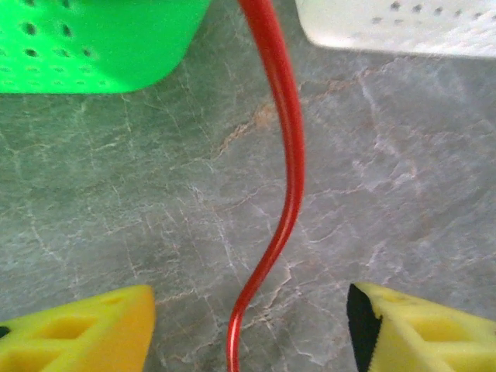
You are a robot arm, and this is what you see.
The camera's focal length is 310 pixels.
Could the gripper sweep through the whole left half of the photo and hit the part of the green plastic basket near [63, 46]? yes
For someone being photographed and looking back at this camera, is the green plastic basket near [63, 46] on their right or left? right
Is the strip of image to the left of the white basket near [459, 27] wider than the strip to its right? yes
